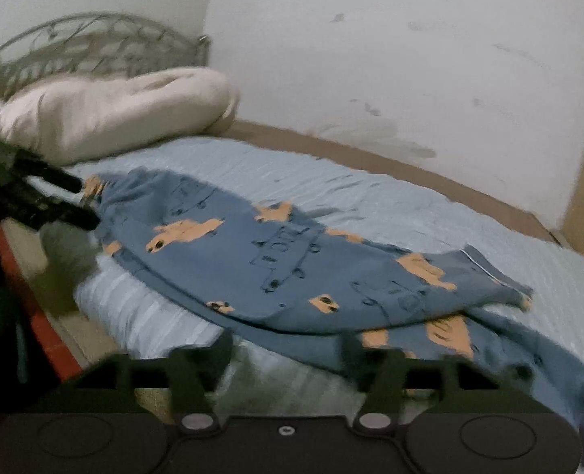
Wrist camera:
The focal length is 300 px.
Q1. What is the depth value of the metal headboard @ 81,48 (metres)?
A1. That's 1.051 m.

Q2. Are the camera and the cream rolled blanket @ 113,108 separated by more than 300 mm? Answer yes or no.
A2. Yes

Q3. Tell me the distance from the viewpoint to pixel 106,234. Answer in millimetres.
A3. About 254 mm.

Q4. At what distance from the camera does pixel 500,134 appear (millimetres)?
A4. The depth is 1111 mm.

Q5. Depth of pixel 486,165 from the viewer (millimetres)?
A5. Looks like 1193 mm.

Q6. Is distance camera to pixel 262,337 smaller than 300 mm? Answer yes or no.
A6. Yes

